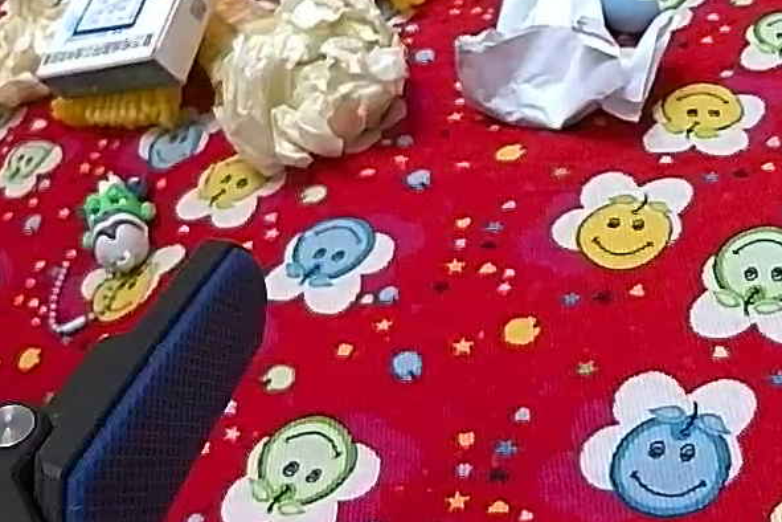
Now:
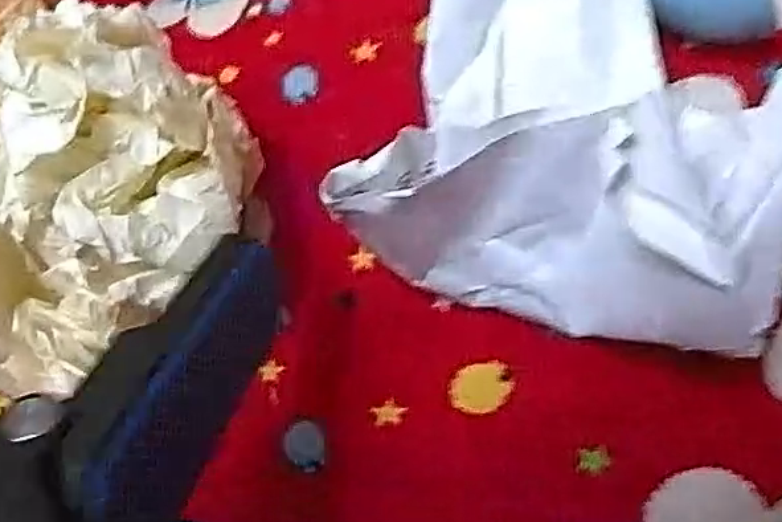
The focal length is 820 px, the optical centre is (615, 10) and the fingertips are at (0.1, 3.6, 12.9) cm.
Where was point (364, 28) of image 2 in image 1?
[459, 35]
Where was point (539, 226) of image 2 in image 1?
[545, 77]
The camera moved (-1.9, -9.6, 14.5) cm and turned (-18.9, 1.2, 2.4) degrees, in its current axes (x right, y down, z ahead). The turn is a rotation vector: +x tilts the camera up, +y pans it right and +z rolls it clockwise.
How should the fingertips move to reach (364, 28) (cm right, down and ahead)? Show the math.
Same point in image 1: (459, 35)
Lens distortion: small
With the camera's turn undone = (459, 35) rotated by (18.9, -1.2, -2.4) degrees = (429, -236)
Parallax in y = -236 - 28 = -264 px
Pixels from centre = -236 - 10 = -246 px
Depth = (focal length * move down - pixels from centre * move ahead) / parallax = (820 * (-9.6) - (-246) * 14.5) / (-264) = (-7872 - (-3567)) / (-264) = -4305 / (-264) = 16.3 cm
Right of the camera ~ -5.2 cm
Down from the camera ~ 0.4 cm
Offset = (right, down, depth) - fingertips = (-5.2, 0.4, 16.3) - (0.1, 3.6, 12.9) = (-5.3, -3.2, 3.4) cm
Is that point where the fingertips would close? no
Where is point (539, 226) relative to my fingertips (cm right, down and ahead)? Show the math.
Same point in image 1: (545, 77)
Lens distortion: small
With the camera's turn undone = (545, 77) rotated by (18.9, -1.2, -2.4) degrees = (522, -195)
Parallax in y = -195 - 226 = -421 px
Pixels from centre = -195 - 10 = -205 px
Depth = (focal length * move down - pixels from centre * move ahead) / parallax = (820 * (-9.6) - (-205) * 14.5) / (-421) = (-7872 - (-2972.5)) / (-421) = -4899.5 / (-421) = 11.6 cm
Right of the camera = (x - centre x) * depth / focal length = (539 - 615) * 11.6 / 820 = -1.1 cm
Down from the camera = (y - centre y) * depth / focal length = (226 - 10) * 11.6 / 820 = 3.1 cm
Offset = (right, down, depth) - fingertips = (-1.1, 3.1, 11.6) - (0.1, 3.6, 12.9) = (-1.2, -0.5, -1.3) cm
Is that point where the fingertips would close? yes
